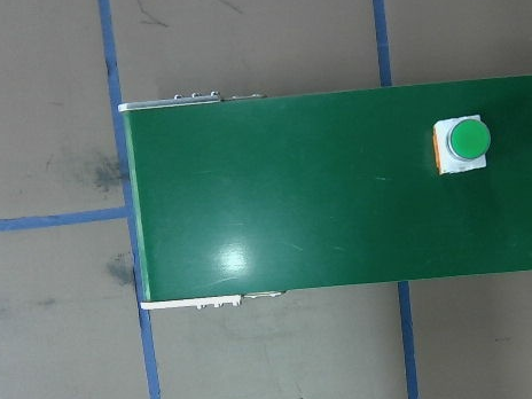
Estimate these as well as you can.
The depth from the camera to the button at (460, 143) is 370 millimetres.
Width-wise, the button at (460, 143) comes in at 28 millimetres.
